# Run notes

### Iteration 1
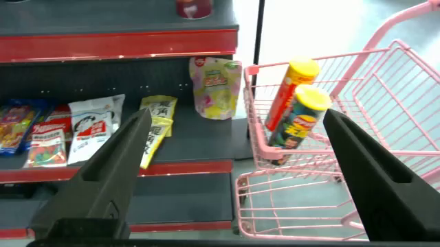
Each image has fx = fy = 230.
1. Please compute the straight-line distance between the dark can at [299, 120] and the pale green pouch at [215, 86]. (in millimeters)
353 mm
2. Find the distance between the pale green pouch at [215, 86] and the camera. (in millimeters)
733 mm
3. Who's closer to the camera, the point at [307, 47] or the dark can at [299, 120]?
The dark can at [299, 120]

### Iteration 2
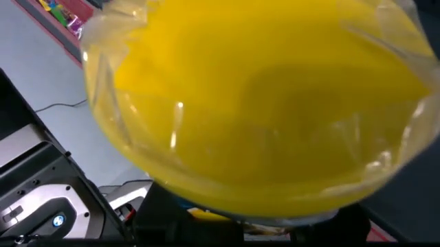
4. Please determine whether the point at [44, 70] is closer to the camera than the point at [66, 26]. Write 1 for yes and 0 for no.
0
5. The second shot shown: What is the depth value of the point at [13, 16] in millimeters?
1459 mm
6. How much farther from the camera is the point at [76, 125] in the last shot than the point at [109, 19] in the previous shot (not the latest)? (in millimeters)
934 mm

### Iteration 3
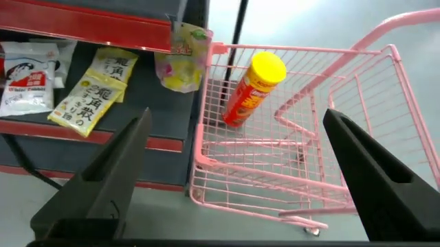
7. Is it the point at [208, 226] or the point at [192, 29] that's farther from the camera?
The point at [208, 226]
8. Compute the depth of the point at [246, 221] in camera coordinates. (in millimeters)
1069 mm
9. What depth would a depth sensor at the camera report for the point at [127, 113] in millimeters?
663 mm
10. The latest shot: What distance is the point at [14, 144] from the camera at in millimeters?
969 mm
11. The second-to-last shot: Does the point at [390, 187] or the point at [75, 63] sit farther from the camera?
The point at [75, 63]
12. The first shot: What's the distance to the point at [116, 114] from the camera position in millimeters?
790 mm
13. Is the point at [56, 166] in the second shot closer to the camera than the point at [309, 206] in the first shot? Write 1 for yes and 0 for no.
1
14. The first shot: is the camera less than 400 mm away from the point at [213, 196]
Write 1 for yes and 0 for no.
0
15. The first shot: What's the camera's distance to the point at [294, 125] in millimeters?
458 mm
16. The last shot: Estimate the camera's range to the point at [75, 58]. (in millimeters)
722 mm
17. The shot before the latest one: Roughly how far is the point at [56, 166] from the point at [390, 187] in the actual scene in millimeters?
491 mm
